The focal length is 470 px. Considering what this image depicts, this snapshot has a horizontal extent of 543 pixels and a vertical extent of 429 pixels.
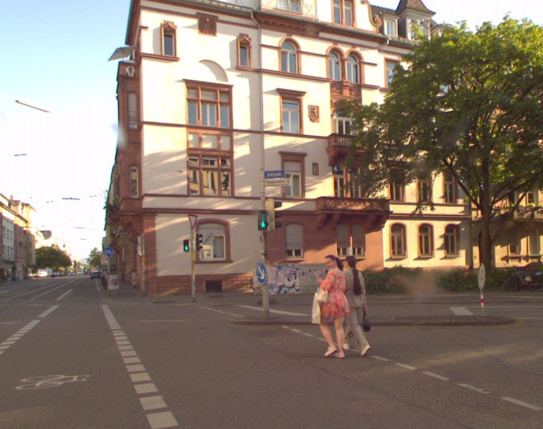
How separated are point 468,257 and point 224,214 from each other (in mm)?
18926

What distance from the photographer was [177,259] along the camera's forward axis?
27556 mm

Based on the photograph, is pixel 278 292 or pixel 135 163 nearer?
pixel 278 292

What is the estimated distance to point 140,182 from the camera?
1139 inches

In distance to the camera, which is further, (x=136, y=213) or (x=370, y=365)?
(x=136, y=213)

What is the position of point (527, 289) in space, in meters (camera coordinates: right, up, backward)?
(12.12, -3.48, -21.40)

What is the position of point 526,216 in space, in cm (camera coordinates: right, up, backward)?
(1993, -16, -3582)

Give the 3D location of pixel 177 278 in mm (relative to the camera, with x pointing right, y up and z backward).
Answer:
(-5239, -3625, -27354)

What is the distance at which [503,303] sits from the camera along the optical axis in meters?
17.4

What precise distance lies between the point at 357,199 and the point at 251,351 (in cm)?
2324

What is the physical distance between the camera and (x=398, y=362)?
703 cm

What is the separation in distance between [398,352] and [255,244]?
21721 mm

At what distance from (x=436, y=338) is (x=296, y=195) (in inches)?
870

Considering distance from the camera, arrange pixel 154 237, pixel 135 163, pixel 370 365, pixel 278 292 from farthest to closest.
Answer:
pixel 135 163, pixel 154 237, pixel 278 292, pixel 370 365

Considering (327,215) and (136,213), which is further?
(327,215)

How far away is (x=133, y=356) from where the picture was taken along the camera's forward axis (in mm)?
8204

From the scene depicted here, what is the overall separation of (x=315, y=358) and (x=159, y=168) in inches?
859

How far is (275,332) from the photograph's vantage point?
10707 mm

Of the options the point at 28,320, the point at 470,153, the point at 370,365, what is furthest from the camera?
the point at 470,153

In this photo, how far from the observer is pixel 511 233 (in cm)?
3674

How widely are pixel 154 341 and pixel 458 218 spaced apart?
2996 cm

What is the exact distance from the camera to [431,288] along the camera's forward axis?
74.3 ft

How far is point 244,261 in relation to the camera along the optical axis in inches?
1135
